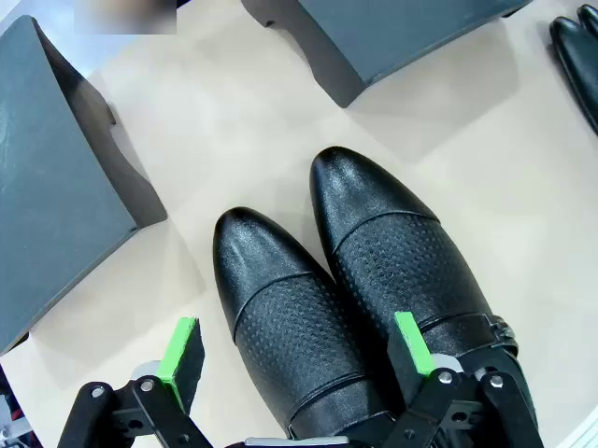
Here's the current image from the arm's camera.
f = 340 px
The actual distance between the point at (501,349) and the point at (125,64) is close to 40.3 cm.
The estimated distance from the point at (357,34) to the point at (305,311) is 18.3 cm.
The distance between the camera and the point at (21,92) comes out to 19.1 cm.
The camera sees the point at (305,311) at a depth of 19.4 cm.
